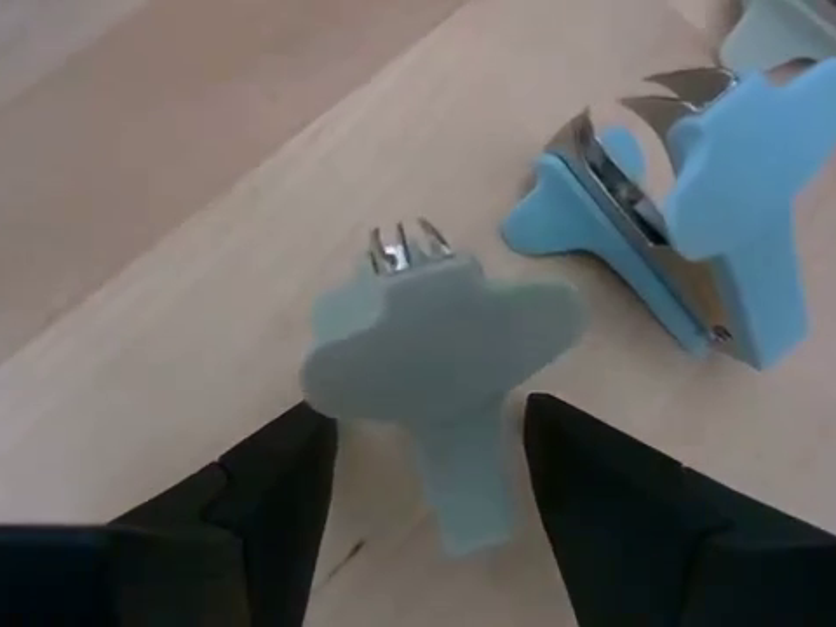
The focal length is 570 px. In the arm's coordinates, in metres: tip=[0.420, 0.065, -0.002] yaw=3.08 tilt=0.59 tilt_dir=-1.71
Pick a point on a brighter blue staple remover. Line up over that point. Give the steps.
Brighter blue staple remover: pixel (702, 253)
Spot straight below the gripper: (428, 417)
Error right in the picture ≈ 0.035 m
Error up in the picture ≈ 0.020 m
Picture right, in the arm's axes = (cos(yaw), sin(yaw)) = (cos(3.08), sin(3.08)) = (-0.998, 0.062)
Picture up, in the arm's axes = (-sin(yaw), cos(yaw)) = (-0.062, -0.998)
Move = error right × picture right + error up × picture up = 0.035 × (-0.998, 0.062) + 0.020 × (-0.062, -0.998) = (-0.036, -0.018) m
New position = tip + move = (0.420, 0.065) + (-0.036, -0.018) = (0.384, 0.047) m
Distance to move = √((-0.036)² + (-0.018)²) = 0.040 m
Lined up before the move (within 0.02 m)? 0.040 ≥ 0.02, so no
